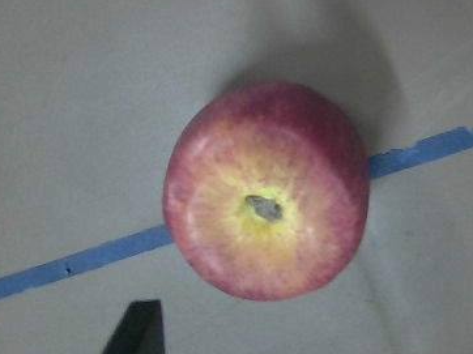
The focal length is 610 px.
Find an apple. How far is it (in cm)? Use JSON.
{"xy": [265, 187], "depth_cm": 19.4}
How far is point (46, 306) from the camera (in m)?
0.29
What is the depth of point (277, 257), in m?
0.20
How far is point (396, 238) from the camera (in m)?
0.26
